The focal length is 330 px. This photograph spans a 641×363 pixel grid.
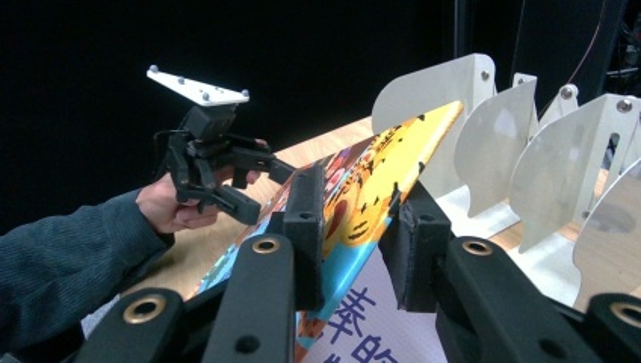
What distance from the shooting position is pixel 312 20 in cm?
110.7

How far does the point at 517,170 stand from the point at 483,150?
0.226ft

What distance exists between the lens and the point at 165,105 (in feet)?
3.349

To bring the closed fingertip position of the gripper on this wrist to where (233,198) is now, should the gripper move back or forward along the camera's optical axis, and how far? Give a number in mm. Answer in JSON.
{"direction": "forward", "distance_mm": 164}

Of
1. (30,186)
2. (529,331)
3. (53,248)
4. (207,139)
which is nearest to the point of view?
(529,331)

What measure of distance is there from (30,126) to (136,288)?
2.659 feet

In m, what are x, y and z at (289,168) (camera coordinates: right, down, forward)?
(-0.033, -0.013, 0.357)

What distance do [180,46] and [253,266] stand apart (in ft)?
3.524

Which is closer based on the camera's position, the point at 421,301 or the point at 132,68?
the point at 421,301

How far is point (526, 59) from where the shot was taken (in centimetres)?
135.5

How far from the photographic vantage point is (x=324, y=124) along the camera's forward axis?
4.259ft

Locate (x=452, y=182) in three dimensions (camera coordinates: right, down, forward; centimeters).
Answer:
(17.0, 0.2, 42.1)

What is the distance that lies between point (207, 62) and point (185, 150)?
2.669 feet

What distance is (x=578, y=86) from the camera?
128.3cm

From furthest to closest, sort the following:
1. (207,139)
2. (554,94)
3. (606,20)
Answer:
(554,94) > (606,20) > (207,139)

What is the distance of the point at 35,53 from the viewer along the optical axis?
83.9 centimetres

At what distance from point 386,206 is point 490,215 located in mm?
352

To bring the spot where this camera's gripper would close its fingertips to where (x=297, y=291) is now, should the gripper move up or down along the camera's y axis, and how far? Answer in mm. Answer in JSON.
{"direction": "down", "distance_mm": 20}

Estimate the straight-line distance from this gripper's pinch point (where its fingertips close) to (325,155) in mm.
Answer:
474

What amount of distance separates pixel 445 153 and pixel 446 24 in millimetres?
1213

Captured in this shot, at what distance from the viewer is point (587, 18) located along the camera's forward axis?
1.143 m

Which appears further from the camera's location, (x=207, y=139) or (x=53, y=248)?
(x=53, y=248)

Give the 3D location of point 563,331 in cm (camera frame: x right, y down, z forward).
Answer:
(3.5, 2.2, 4.7)

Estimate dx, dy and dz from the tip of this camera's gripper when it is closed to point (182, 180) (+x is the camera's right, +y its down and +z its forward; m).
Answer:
(-0.124, -0.007, 0.161)

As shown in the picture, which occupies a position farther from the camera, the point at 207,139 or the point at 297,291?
the point at 207,139

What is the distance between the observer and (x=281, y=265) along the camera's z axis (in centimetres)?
6.5

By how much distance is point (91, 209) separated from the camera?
0.372 meters
